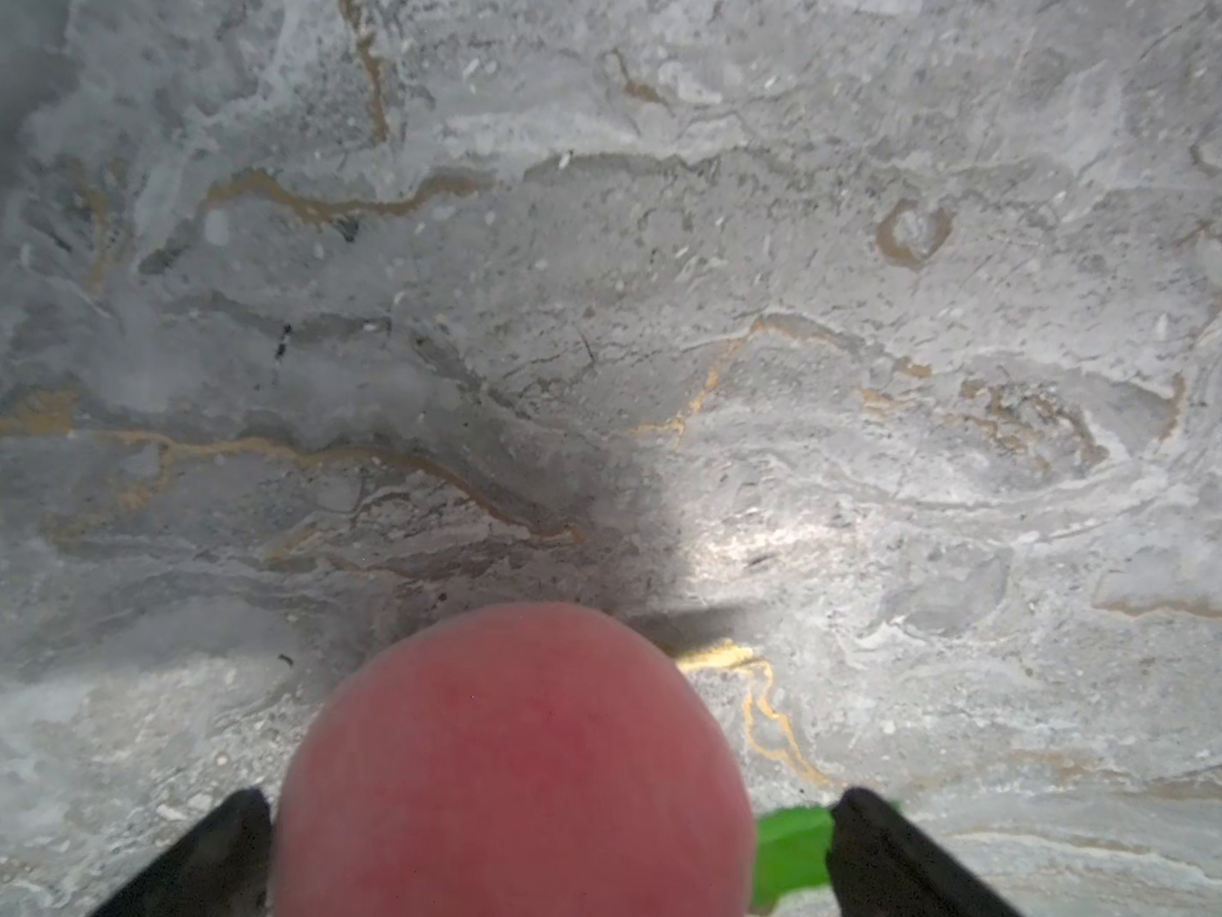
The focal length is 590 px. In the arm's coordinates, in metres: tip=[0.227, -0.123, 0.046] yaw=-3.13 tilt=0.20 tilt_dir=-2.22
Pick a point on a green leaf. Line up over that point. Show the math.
Green leaf: at (788, 855)
Spot straight below the gripper: (534, 676)
Offset right in the image: about 0.065 m
Offset up in the image: about -0.055 m
Image right, in the arm's axes = (cos(yaw), sin(yaw)) = (cos(-3.13), sin(-3.13)) = (-1.000, -0.012)
Image up, in the arm's axes = (-sin(yaw), cos(yaw)) = (0.012, -1.000)
Move = offset right * image right + offset up * image up = 0.065 * (-1.000, -0.012) + (-0.055) * (0.012, -1.000) = (-0.066, 0.054) m
New position = tip + move = (0.227, -0.123) + (-0.066, 0.054) = (0.161, -0.069) m
Distance to move = sqrt((-0.066)^2 + 0.054^2) = 0.085 m
Lined up already (within 0.02 m)? 0.085 >= 0.02, so no
